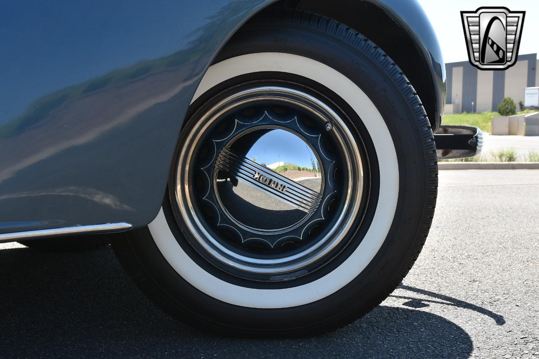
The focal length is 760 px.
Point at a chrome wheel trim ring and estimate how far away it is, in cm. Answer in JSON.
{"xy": [319, 245], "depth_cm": 163.2}
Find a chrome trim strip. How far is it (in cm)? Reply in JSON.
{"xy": [253, 167], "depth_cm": 164.7}
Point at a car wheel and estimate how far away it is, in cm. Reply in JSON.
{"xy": [290, 184], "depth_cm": 164.4}
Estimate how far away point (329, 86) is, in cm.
160.6
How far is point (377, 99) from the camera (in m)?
1.597
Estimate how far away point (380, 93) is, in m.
1.597
